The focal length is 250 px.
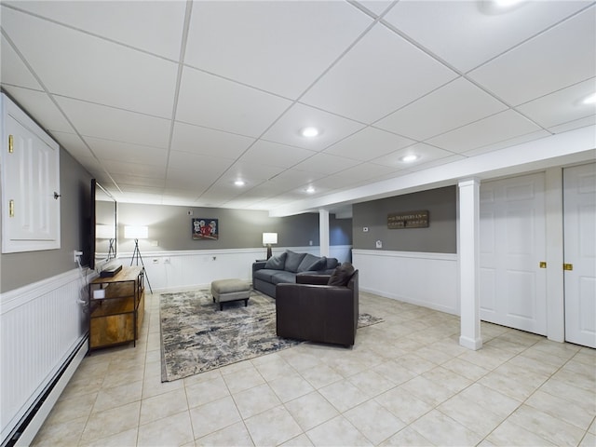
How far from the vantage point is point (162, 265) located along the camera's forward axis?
20.7ft

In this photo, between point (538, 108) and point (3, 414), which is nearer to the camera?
point (3, 414)

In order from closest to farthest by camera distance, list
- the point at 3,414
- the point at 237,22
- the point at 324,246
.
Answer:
1. the point at 237,22
2. the point at 3,414
3. the point at 324,246

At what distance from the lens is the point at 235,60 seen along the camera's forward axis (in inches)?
50.8

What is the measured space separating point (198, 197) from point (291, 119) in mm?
4123

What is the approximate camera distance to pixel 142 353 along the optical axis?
2.95 meters

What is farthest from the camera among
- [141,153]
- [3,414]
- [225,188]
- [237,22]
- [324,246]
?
[324,246]

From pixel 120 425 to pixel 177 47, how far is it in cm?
247

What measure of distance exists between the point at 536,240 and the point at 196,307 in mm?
5409

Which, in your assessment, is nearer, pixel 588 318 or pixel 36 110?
pixel 36 110

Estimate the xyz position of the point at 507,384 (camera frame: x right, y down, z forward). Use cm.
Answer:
(188, 145, 228)

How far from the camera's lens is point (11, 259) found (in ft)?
5.37

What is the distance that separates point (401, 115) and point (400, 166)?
1.42 m

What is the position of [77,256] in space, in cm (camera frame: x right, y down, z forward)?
(-248, 37, 285)

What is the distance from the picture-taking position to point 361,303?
496 centimetres

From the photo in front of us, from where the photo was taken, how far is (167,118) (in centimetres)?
193

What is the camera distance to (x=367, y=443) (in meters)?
1.64

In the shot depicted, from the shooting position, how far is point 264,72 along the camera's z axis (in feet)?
4.56

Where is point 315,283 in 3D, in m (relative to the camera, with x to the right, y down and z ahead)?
(0.28, 0.98, 4.12)

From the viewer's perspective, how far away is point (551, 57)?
1.30 meters

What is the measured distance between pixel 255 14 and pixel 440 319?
14.6 ft

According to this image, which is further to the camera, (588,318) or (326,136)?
(588,318)

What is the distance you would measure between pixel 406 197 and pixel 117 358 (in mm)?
5094
